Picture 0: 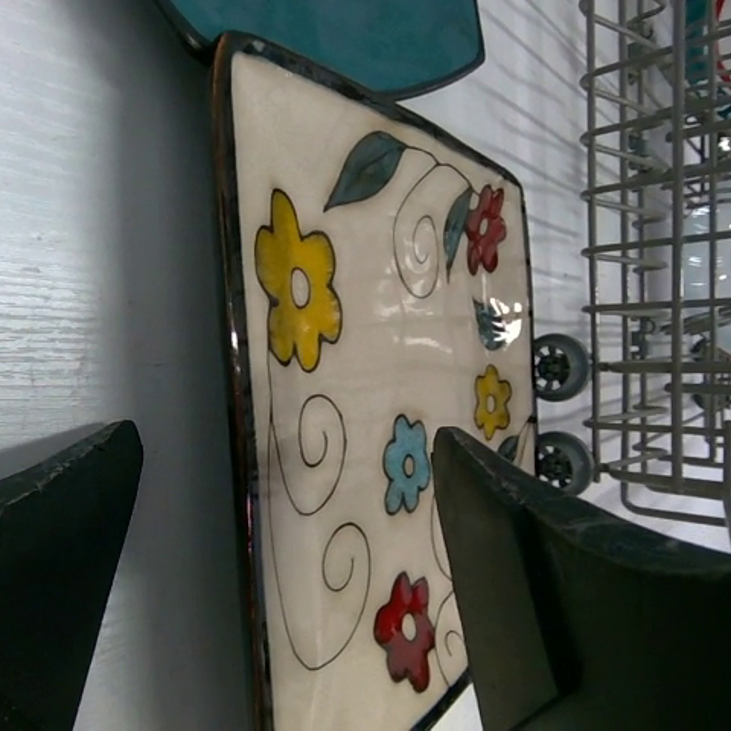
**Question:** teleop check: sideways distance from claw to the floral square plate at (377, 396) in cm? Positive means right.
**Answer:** 3.0

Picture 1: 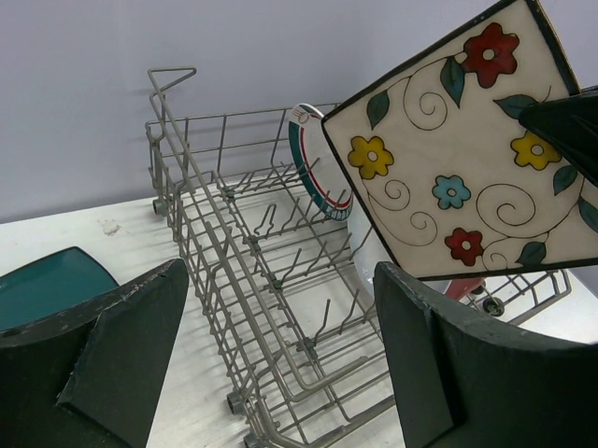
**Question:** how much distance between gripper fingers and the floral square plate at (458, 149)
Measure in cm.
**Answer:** 23.3

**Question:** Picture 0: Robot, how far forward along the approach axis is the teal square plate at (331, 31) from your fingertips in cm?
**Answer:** 11.8

